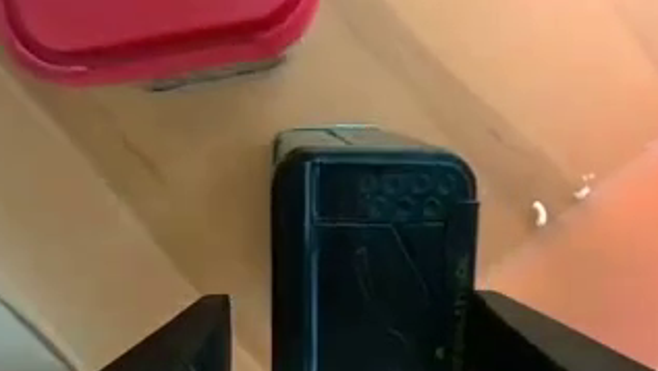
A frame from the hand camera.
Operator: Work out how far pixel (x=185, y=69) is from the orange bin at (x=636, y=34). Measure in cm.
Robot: 13.6cm
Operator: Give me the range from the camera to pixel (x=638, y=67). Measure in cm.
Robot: 18.8cm
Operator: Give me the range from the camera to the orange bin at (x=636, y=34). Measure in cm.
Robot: 18.7cm
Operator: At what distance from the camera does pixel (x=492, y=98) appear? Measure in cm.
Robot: 18.6cm
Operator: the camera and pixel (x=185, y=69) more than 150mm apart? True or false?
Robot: False
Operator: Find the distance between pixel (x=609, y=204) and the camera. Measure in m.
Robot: 0.192m
